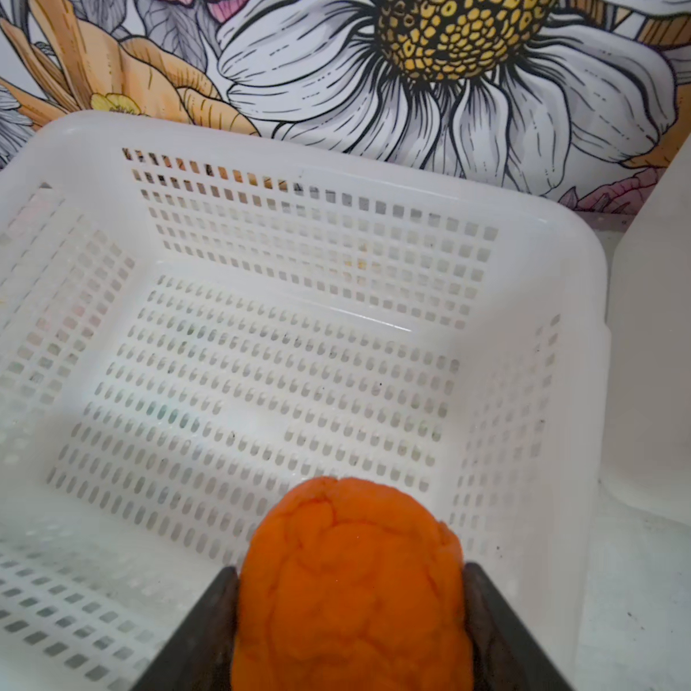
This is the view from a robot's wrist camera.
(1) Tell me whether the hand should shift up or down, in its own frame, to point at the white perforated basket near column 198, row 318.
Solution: down
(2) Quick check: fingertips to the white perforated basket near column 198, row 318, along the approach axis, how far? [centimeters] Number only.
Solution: 23.3
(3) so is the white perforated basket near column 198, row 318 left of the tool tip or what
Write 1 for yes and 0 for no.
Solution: 1
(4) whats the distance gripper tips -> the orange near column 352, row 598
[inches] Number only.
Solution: 0.7
